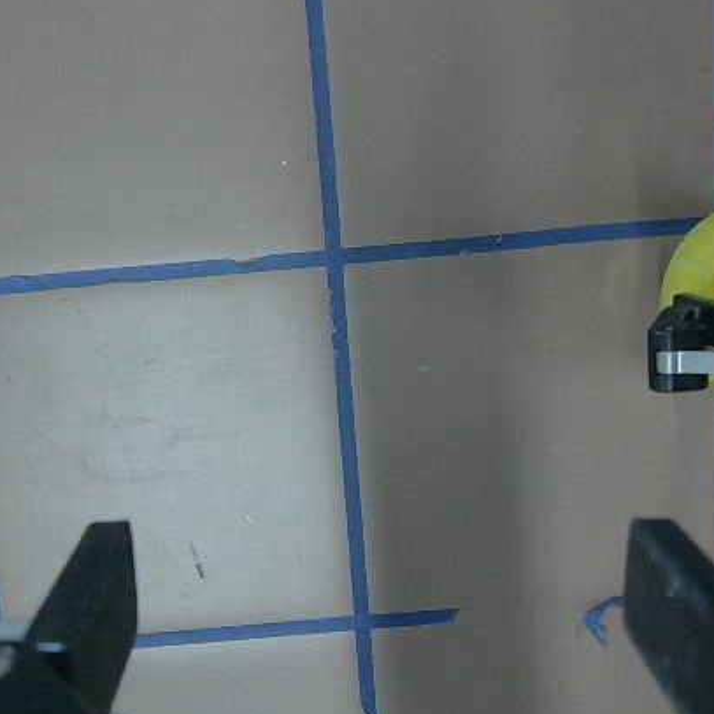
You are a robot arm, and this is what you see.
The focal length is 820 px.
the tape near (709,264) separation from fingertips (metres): 0.32
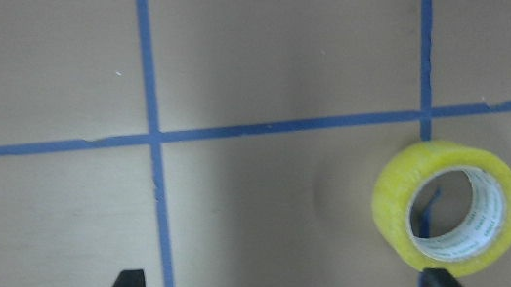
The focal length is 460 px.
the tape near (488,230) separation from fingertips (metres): 0.30
